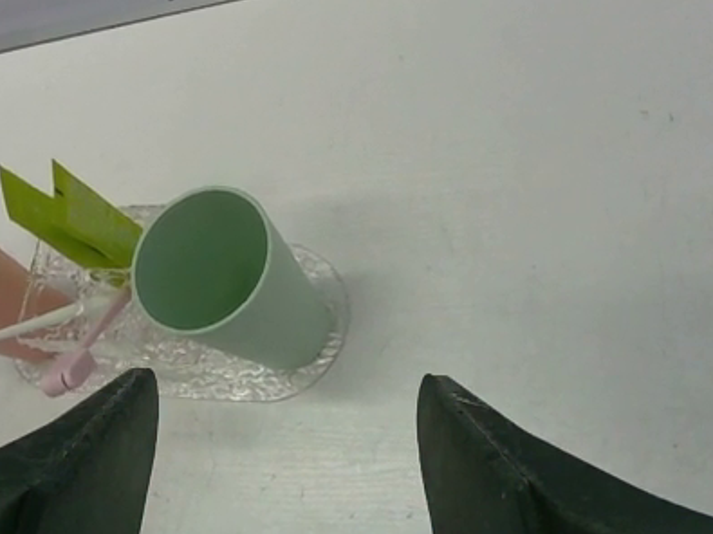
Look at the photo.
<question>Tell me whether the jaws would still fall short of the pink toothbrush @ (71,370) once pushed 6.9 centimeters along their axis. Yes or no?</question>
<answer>Yes.</answer>
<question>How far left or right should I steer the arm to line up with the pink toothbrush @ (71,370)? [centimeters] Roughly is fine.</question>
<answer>12 centimeters to the left, approximately.</answer>
